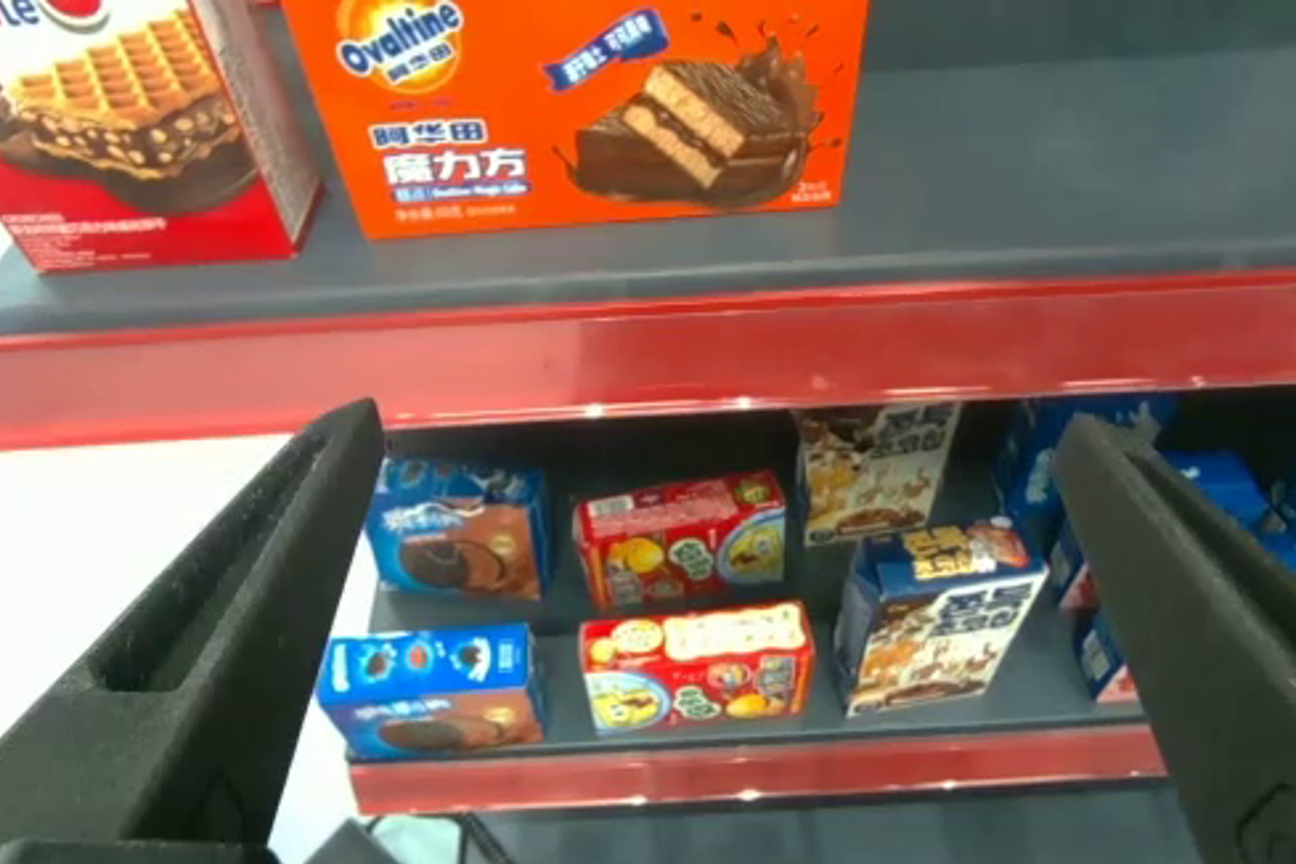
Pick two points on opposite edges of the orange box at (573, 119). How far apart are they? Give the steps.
Physical span: about 16.9 cm
Endpoints: (324, 119), (852, 119)
Span in the image = 852 - 324 = 528 px
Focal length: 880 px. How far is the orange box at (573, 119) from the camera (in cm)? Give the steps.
Depth = focal length * physical span / span in the image = 880 * 16.9 / 528 = 28.2 cm
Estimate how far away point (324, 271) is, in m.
0.298
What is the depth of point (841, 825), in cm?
87.1
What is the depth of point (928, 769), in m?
0.591
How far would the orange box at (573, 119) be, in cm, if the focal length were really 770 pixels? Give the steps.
Depth = focal length * physical span / span in the image = 770 * 16.9 / 528 = 24.6 cm
